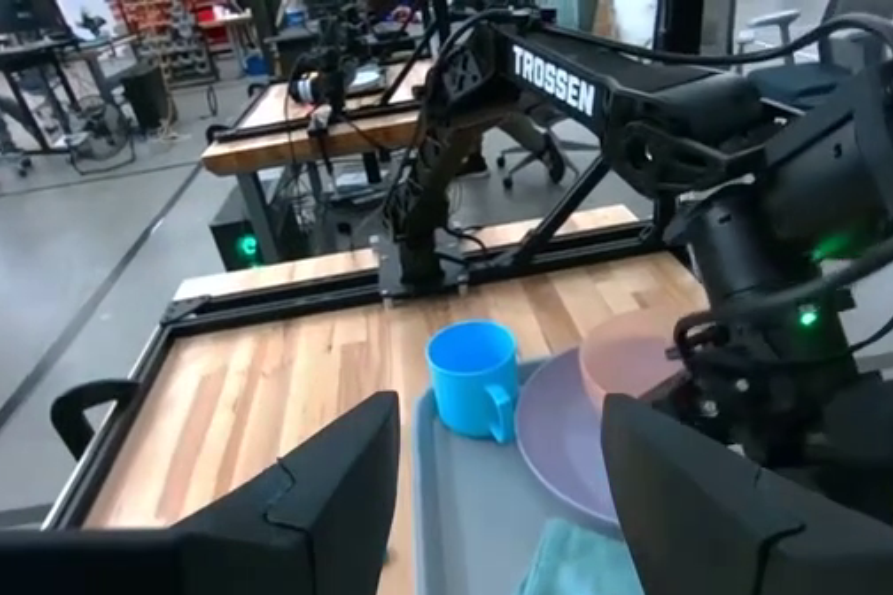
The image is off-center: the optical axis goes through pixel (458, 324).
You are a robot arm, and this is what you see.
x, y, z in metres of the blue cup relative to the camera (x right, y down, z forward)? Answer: (0.013, 0.047, 0.516)
